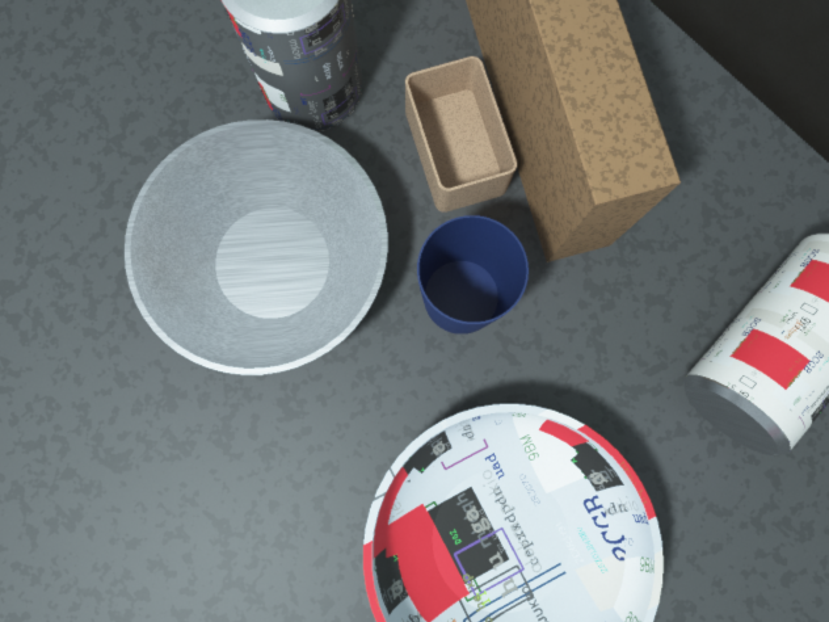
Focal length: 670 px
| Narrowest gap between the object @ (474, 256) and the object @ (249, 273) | 2.0 cm |
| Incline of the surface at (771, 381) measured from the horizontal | 12° |
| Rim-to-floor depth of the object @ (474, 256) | 7.5 cm |
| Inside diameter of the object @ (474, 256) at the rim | 5.7 cm |
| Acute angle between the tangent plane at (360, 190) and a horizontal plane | 59° |
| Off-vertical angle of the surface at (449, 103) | 89° |
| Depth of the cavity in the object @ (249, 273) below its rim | 4.6 cm |
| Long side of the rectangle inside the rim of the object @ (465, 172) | 7.6 cm |
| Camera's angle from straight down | 10° |
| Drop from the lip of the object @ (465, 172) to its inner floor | 3.9 cm |
